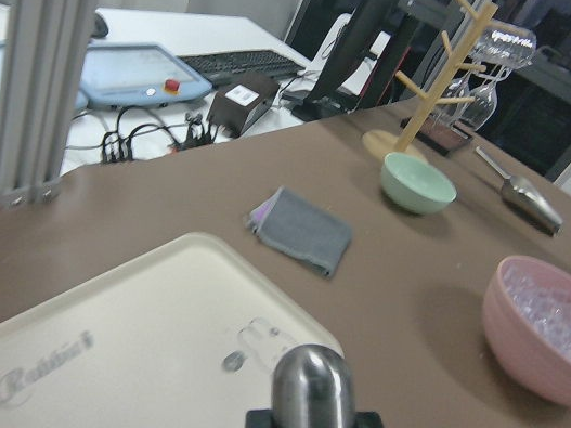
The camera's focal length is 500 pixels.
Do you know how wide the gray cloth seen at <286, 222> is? approximately 10.7 cm
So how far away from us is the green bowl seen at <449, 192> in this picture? approximately 72.4 cm
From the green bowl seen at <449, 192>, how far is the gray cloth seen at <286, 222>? approximately 28.8 cm
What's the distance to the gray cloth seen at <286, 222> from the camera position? approximately 56.1 cm
